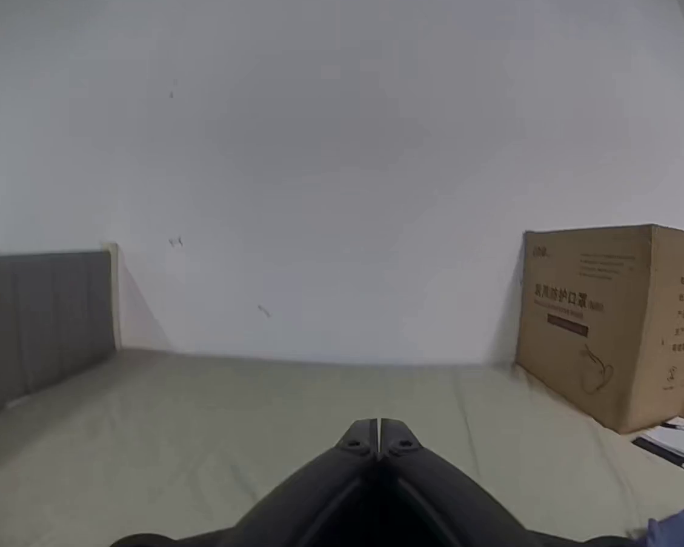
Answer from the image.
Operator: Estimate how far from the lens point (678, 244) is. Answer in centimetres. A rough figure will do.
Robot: About 53 cm.
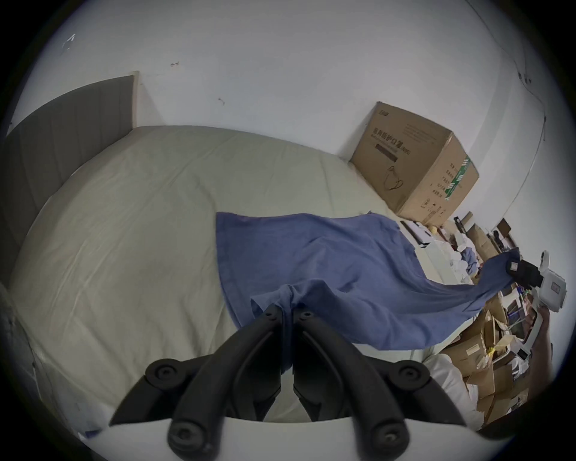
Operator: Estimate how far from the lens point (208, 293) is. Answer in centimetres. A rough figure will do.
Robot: About 24 cm.
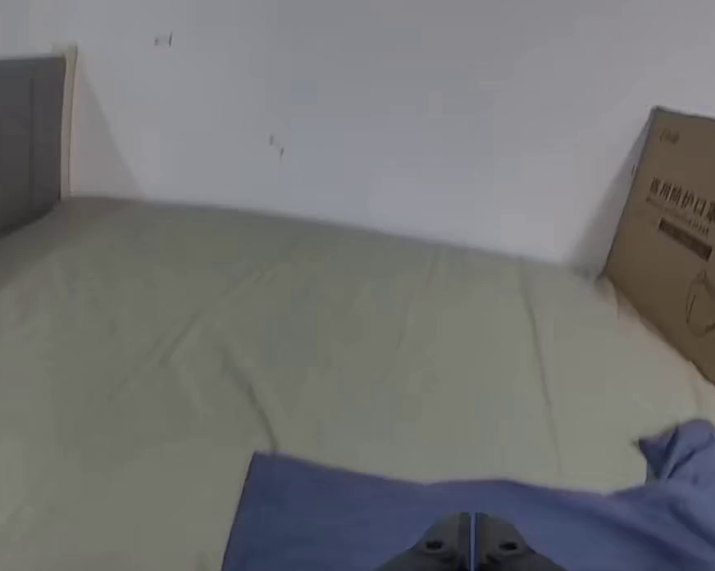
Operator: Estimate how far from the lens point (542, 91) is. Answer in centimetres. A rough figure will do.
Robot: About 101 cm.
